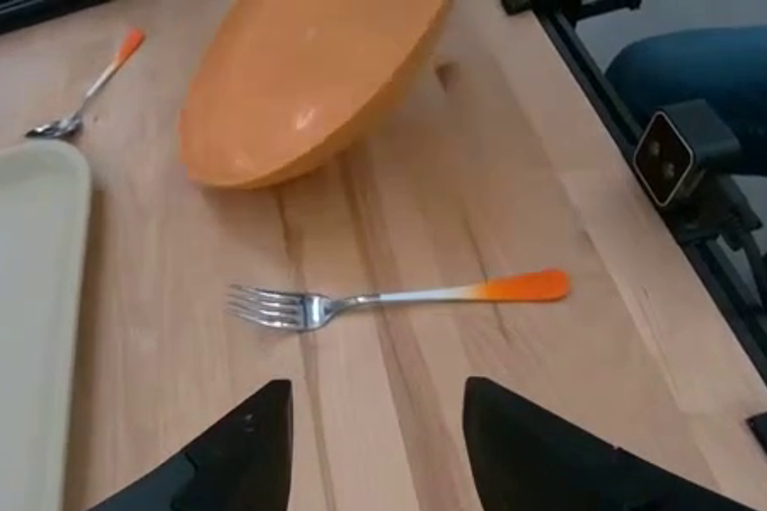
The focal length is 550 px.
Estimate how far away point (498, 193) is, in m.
0.37
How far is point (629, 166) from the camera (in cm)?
35.3
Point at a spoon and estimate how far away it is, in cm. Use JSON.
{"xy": [60, 128], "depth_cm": 49.3}
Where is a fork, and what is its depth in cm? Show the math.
Location: (295, 312)
Edge pixels: (227, 310), (566, 293)
Span in the image = √((566 − 227)² + (310 − 293)²) = 339 px
Real span ≈ 21.0 cm
Distance = focal length × real span / span in the image = 550 × 21.0 / 339 = 34.1 cm
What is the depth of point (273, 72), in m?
0.37
